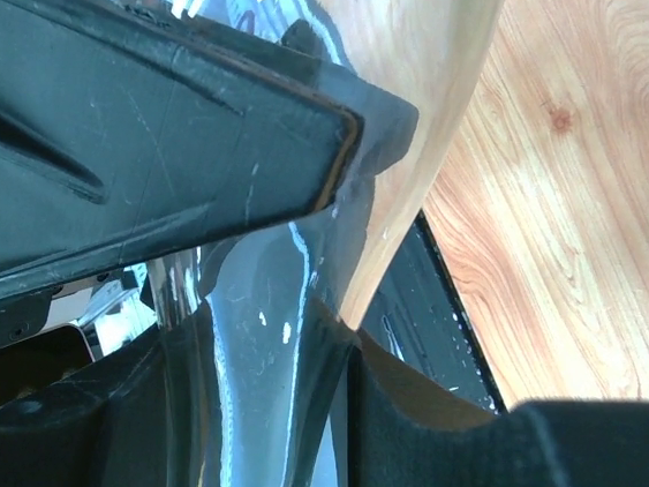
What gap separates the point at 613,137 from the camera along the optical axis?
306mm

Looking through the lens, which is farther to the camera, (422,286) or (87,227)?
(422,286)

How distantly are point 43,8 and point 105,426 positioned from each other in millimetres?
61

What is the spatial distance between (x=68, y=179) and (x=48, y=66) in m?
0.016

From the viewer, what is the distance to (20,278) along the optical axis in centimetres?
7.4

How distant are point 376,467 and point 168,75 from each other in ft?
0.217

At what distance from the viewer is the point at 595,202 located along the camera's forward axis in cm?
31.8

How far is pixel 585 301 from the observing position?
330mm

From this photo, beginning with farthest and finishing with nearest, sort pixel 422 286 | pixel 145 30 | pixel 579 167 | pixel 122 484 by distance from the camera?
pixel 422 286, pixel 579 167, pixel 122 484, pixel 145 30

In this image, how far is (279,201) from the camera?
0.061 metres

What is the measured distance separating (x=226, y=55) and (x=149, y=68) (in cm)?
1.1

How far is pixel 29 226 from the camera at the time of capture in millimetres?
75

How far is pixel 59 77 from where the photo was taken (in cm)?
6.6

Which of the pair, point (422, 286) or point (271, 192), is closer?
point (271, 192)

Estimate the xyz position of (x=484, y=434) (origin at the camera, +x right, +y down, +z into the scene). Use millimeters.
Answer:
(13, 16, 43)

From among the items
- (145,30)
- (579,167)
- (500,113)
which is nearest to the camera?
(145,30)

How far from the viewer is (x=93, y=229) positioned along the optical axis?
0.071 meters

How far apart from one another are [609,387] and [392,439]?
1.040 ft

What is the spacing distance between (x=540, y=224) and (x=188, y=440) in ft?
0.949

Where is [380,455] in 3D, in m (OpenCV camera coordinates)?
(0.008, 0.032, 0.076)

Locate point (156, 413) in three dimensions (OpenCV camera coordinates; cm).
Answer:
(-3.6, 3.6, 10.2)

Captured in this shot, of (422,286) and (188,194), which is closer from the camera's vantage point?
(188,194)

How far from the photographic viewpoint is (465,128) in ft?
1.202
